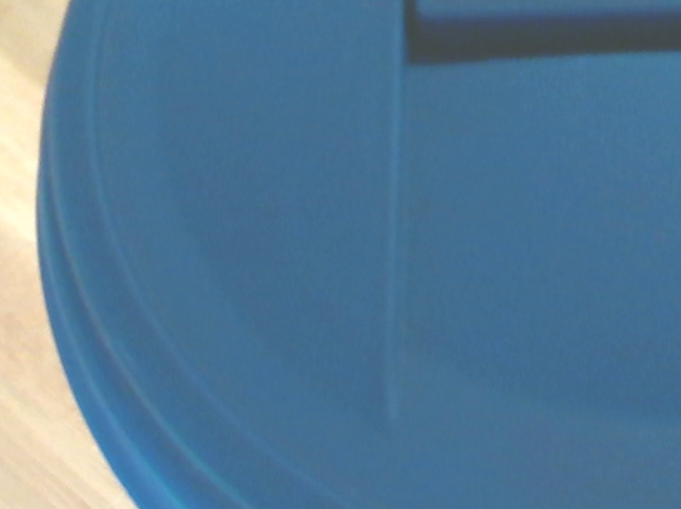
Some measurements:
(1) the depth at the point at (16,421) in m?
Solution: 0.445
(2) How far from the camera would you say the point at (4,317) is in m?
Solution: 0.447
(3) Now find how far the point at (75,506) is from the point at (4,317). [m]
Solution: 0.085
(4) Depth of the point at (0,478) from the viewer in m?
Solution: 0.444
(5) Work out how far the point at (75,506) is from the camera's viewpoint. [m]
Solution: 0.444
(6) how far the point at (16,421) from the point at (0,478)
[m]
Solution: 0.025
